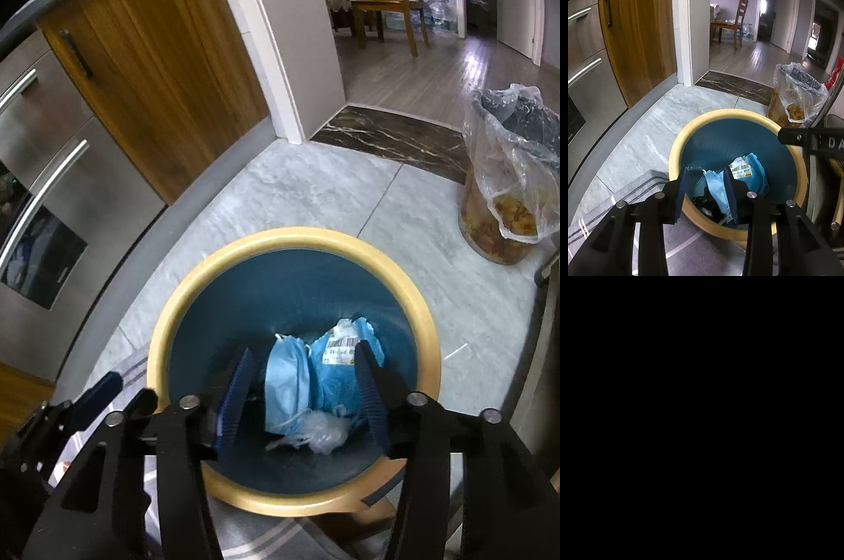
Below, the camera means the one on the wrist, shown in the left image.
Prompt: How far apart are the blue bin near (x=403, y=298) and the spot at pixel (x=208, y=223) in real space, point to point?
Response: 0.606 m

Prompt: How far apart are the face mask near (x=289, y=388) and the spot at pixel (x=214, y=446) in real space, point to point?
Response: 0.280 m

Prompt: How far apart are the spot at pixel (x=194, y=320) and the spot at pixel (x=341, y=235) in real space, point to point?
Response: 0.172 m

